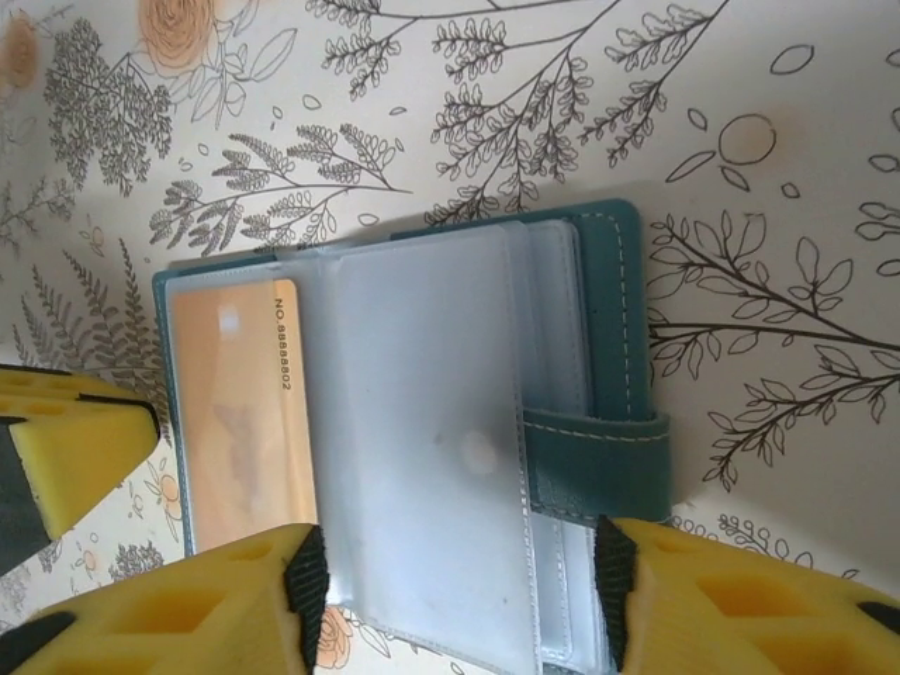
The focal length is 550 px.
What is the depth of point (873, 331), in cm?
9.0
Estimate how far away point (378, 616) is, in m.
0.14
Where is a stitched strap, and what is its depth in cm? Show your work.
Location: (605, 467)
Edges: (539, 467), (670, 467)
Size in pixels = 670 - 539 = 131 px
Actual size ≈ 2.5 cm
Distance = focal length · actual size / size in pixels = 550 · 2.5 / 131 = 10.5 cm
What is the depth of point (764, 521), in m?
0.10
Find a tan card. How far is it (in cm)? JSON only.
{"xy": [239, 355], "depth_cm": 15.7}
